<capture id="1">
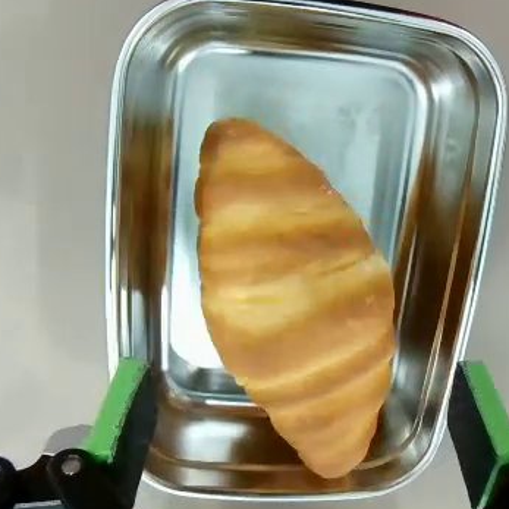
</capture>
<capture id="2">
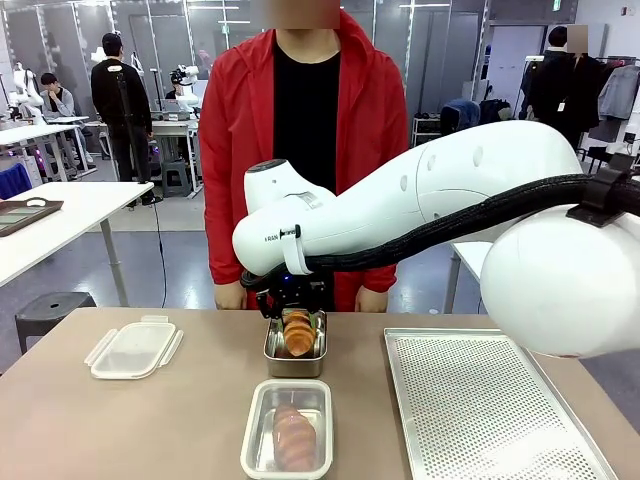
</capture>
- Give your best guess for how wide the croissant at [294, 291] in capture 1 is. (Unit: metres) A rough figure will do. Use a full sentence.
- Side to side, the width of the croissant at [294, 291] in capture 1 is about 0.07 meters.
